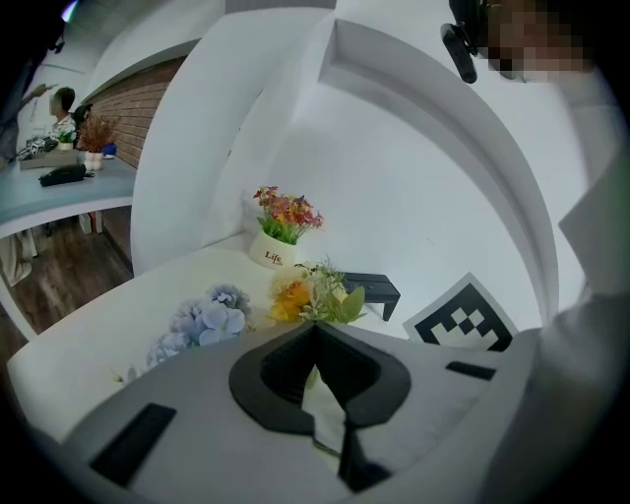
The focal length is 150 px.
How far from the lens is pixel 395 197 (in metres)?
0.409

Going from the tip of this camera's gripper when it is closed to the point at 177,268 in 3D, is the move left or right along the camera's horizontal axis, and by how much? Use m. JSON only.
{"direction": "left", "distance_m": 0.253}

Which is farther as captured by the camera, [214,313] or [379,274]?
[379,274]

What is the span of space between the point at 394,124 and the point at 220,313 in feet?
1.991

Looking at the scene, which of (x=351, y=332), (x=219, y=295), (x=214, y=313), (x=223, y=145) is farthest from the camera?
(x=223, y=145)

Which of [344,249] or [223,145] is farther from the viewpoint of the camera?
[344,249]

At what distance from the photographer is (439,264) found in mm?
448

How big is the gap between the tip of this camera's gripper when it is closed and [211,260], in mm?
284

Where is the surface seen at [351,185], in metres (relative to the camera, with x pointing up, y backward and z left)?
(0.190, -0.414, -0.113)

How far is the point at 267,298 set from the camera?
273 millimetres

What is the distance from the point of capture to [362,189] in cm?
41.3

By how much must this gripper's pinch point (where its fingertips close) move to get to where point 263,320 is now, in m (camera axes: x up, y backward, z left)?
(-0.064, -0.114, 0.091)

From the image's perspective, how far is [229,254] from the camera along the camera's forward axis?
33.2cm

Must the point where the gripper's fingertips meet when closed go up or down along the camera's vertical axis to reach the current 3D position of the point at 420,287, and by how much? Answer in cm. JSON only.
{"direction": "down", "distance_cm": 9.1}

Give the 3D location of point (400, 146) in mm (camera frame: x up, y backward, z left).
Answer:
(319, -366, -267)

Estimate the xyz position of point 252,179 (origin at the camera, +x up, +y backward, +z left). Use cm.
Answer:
(19.6, -37.8, 17.2)

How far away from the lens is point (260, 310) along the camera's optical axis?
0.240 metres

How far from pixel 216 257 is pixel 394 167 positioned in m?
0.540

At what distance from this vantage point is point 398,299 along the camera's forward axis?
1.201ft

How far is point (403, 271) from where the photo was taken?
465mm

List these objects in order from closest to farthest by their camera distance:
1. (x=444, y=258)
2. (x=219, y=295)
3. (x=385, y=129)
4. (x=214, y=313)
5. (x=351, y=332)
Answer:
(x=351, y=332)
(x=214, y=313)
(x=219, y=295)
(x=385, y=129)
(x=444, y=258)

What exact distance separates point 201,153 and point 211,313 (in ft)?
0.825

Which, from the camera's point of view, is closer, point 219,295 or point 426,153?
point 219,295

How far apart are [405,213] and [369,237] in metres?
0.140

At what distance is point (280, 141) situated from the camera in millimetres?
390

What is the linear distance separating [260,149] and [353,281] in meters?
0.447

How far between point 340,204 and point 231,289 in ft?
1.207
